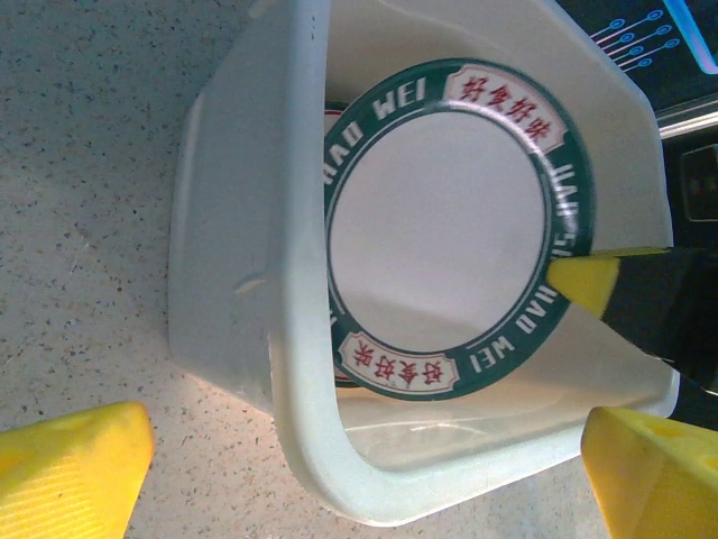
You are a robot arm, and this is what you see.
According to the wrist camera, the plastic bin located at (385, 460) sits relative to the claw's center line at 0.04 metres down.
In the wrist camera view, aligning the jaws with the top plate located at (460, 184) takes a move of 0.05 metres to the right and 0.00 metres up.
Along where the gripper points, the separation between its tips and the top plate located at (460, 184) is 0.17 metres.
